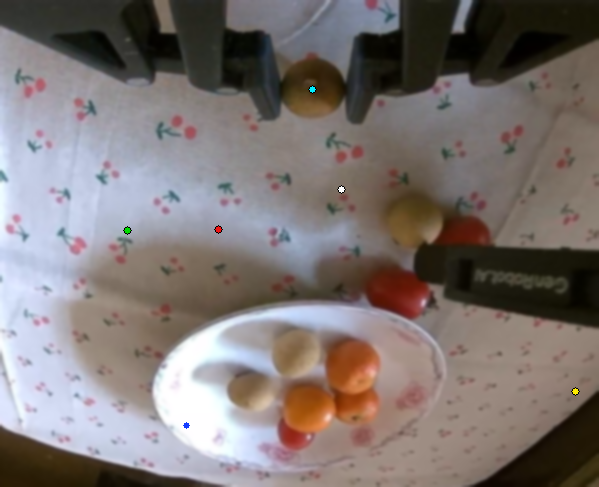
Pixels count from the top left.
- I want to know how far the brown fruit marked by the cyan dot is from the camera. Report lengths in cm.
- 12.7 cm
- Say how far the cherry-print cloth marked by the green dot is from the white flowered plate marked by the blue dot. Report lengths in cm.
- 14.2 cm
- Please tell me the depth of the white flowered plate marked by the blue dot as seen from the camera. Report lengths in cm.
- 25.7 cm
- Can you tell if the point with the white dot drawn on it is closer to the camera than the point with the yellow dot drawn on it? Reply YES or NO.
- YES
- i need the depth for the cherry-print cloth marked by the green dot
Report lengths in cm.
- 20.4 cm
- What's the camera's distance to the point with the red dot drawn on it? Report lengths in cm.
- 20.8 cm
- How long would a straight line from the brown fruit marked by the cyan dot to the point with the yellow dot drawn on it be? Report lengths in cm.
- 41.0 cm
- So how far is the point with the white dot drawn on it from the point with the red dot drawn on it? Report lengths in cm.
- 6.6 cm
